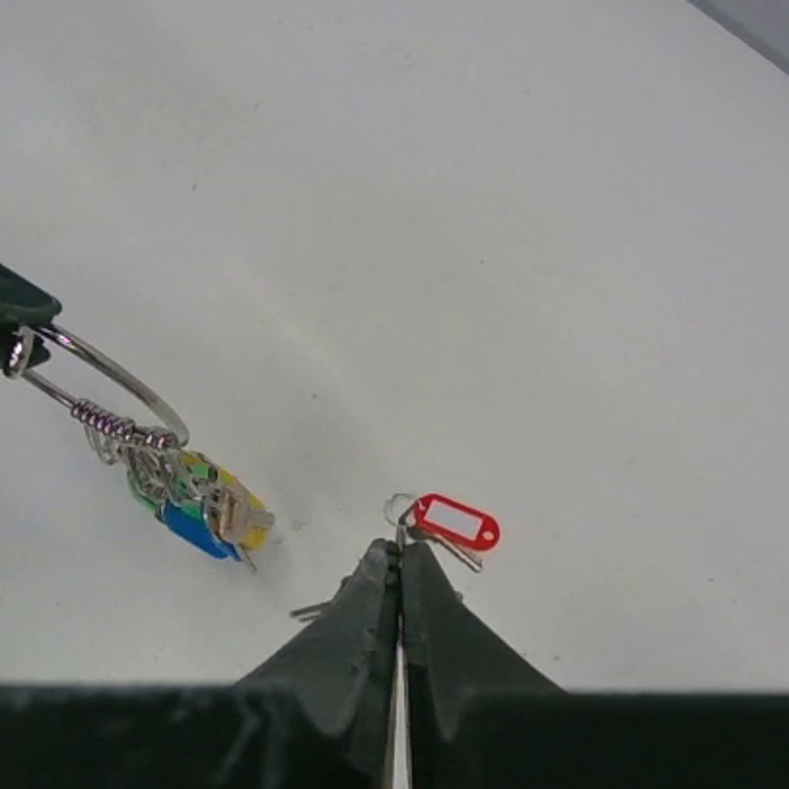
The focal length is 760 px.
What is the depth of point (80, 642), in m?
0.389
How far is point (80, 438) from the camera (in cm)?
44.1
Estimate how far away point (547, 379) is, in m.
0.456
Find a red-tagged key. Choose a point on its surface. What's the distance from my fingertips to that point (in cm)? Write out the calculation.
Where the fingertips would meet: pixel (401, 557), depth ≈ 14.9 cm
Red-tagged key: pixel (447, 519), depth ≈ 41.5 cm
Ahead = object depth - fingertip depth = 41.5 - 14.9 = 26.6 cm
Right of the fingertips ≈ 2.3 cm
Down from the fingertips ≈ 1.1 cm
Straight-line distance = √(ahead² + right² + down²) = √(26.6² + 2.3² + 1.1²) = 26.7 cm
